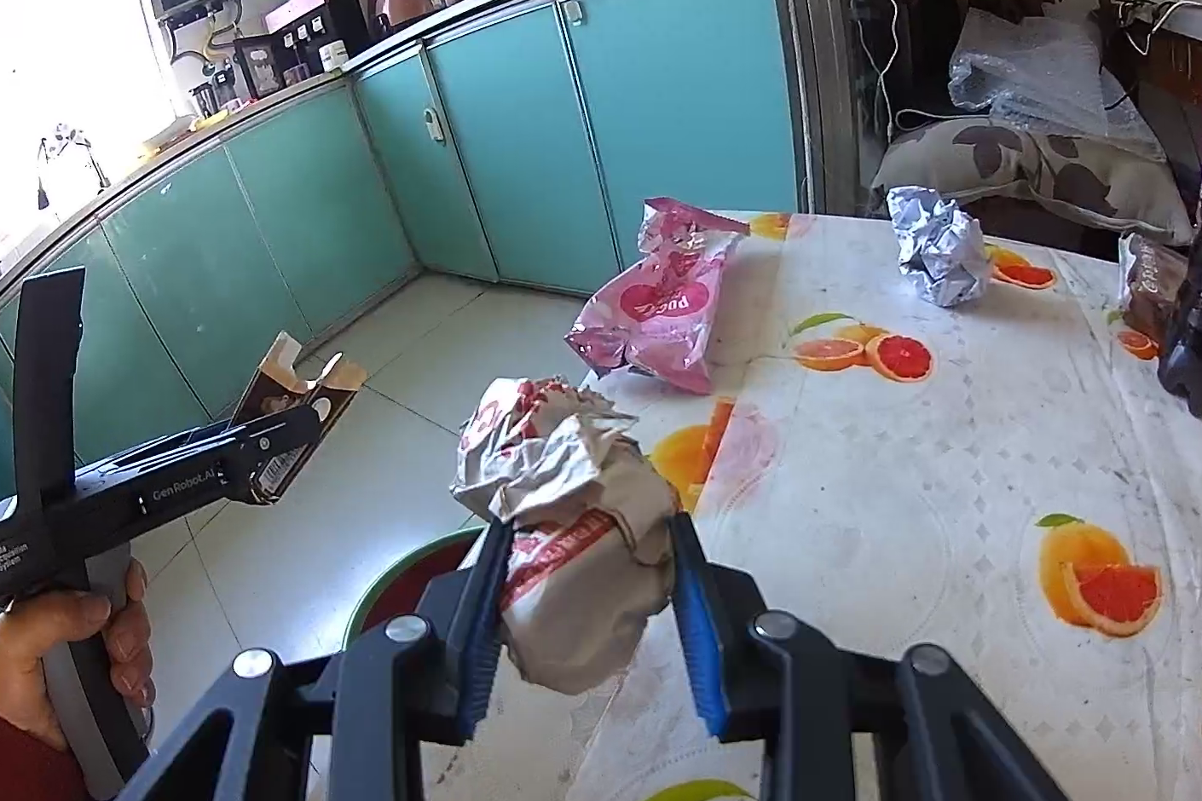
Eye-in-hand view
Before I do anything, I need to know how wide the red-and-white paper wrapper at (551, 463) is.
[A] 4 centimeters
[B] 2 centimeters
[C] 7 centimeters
A
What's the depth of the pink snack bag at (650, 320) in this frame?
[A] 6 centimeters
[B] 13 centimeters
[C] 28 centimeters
C
